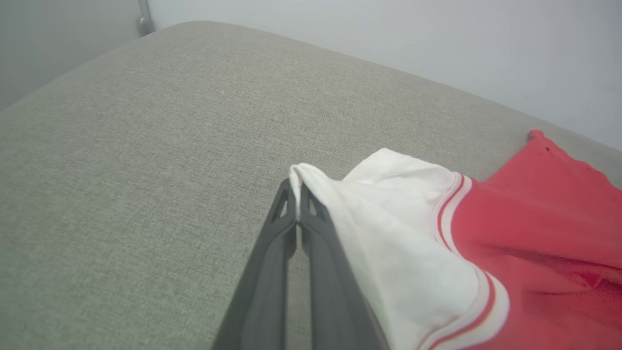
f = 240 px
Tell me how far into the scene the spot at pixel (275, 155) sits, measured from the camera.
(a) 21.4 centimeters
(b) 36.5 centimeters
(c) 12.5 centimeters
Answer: a
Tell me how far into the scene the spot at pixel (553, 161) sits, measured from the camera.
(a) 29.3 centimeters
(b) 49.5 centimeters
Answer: a
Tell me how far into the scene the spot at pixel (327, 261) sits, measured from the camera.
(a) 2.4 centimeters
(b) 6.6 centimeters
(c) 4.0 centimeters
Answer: b
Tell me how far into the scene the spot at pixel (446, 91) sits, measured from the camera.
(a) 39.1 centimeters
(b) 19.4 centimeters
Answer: a
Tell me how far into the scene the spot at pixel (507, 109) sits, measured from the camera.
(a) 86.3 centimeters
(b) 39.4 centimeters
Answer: b
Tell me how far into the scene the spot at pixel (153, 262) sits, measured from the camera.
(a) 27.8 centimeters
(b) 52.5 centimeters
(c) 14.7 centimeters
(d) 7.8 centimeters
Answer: c
